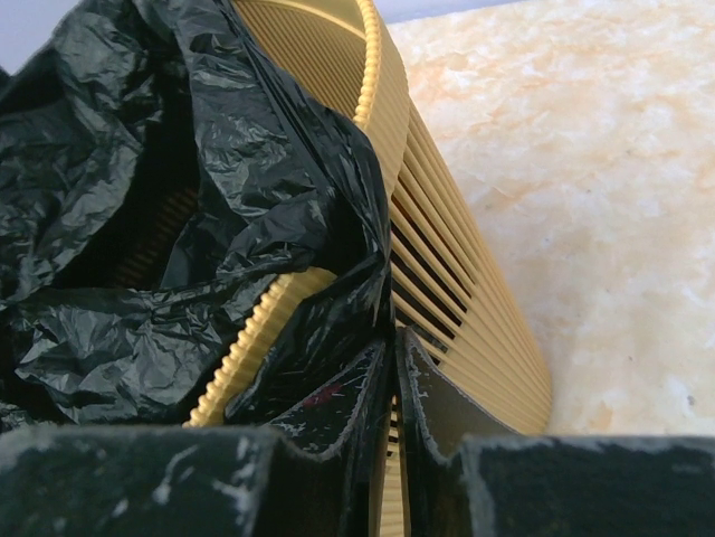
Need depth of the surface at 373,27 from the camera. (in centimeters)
15.7 centimeters
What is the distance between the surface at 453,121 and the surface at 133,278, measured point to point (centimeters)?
35.4 centimeters
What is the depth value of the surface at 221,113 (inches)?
5.9 inches
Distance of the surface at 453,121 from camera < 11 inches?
no
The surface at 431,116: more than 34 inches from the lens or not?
no
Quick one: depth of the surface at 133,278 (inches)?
11.1 inches
